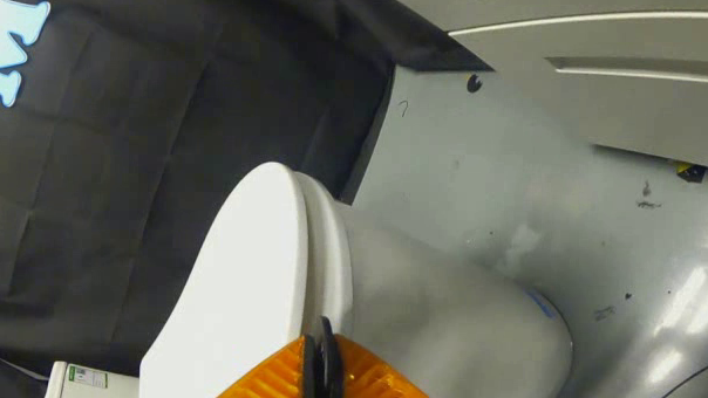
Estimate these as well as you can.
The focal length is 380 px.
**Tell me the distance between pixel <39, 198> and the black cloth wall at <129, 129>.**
The distance is about 364 millimetres.

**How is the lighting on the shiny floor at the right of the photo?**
Bright, with some glare

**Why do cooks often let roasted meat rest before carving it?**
Resting helps the meat hold on to its juices when it is cut.

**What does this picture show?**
A tilted view of what looks like a toilet with a white lid on a scuffed grey floor, with black cloth beside it and an orange gripper at the bottom edge.

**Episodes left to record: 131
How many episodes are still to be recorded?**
131 episodes

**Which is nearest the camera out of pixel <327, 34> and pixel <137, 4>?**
Pixel <137, 4>, by the look of it.

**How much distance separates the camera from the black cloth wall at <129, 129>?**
It's 910 millimetres away.

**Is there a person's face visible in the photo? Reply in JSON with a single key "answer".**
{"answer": "no"}

